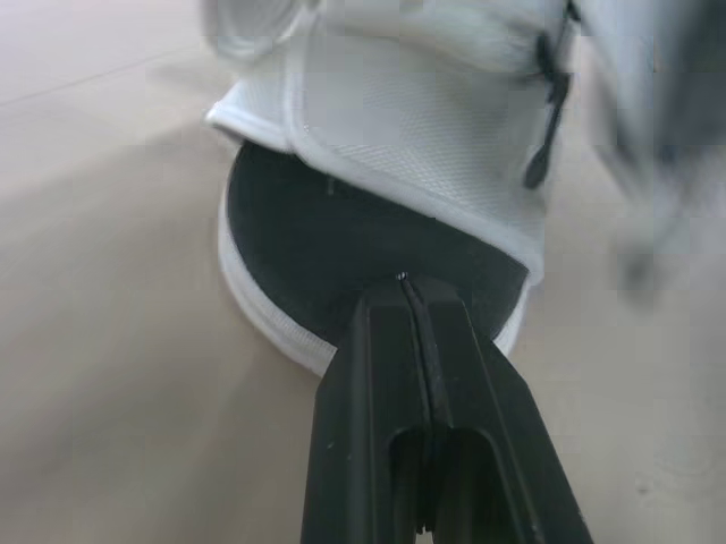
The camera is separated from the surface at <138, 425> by 3.9in.
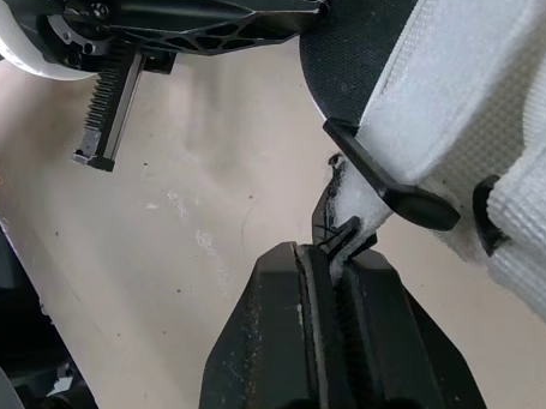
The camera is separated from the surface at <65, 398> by 12.9in.
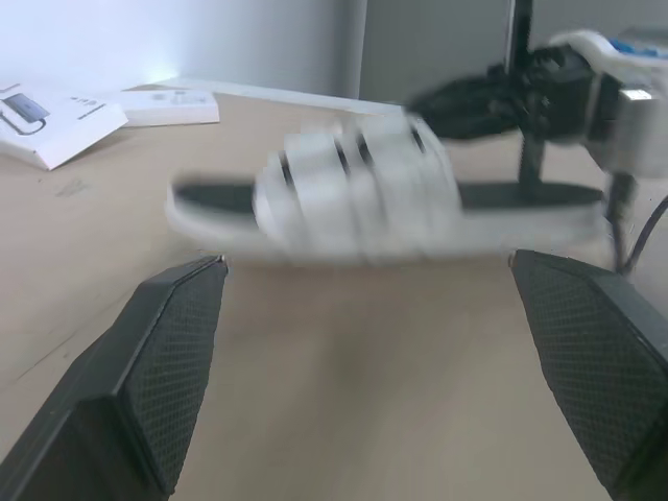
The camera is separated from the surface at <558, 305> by 3.2in.
